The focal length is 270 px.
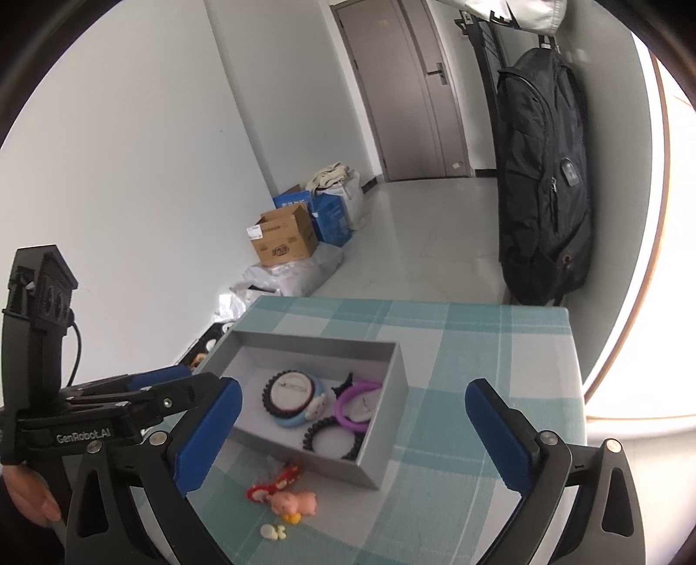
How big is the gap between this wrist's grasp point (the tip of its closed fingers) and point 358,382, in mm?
116

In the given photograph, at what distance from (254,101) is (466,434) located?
65.22 inches

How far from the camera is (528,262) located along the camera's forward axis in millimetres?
381

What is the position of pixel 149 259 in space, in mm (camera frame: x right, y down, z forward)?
(-791, -164, 803)

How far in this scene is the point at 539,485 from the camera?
0.139 ft

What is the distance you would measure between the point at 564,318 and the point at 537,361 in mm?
73

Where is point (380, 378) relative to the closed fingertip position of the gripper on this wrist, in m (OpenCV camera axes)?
(0.022, 0.030, 0.097)

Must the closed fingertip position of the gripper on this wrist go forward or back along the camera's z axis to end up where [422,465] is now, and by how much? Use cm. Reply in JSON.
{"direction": "forward", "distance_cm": 3.9}

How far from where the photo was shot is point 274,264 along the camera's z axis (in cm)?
123.0

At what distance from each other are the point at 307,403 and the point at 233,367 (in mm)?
100

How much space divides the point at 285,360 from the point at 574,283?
1.527 feet

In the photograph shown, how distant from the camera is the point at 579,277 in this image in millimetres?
336

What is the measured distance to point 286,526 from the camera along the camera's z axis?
147 millimetres

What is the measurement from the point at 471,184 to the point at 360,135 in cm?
109.7

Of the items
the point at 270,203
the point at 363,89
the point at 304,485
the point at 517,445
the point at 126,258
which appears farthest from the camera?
the point at 363,89

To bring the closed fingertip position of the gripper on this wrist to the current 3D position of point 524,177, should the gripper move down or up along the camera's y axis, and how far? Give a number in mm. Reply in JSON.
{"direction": "up", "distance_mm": 218}

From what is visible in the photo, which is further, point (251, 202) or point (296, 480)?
point (251, 202)

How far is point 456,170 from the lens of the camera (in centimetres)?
208.9

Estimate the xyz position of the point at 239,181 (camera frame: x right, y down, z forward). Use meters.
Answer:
(-0.561, -0.588, 1.126)

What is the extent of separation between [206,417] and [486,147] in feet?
8.261

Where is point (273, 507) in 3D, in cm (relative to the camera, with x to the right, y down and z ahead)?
(-6.0, 15.2, 14.8)

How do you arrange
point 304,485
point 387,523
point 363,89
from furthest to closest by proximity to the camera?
point 363,89 > point 304,485 > point 387,523

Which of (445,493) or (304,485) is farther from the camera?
(304,485)

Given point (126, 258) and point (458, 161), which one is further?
point (458, 161)

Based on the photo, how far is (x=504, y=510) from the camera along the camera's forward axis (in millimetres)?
118

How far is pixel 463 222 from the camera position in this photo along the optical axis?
139.8cm

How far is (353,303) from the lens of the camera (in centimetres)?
35.7
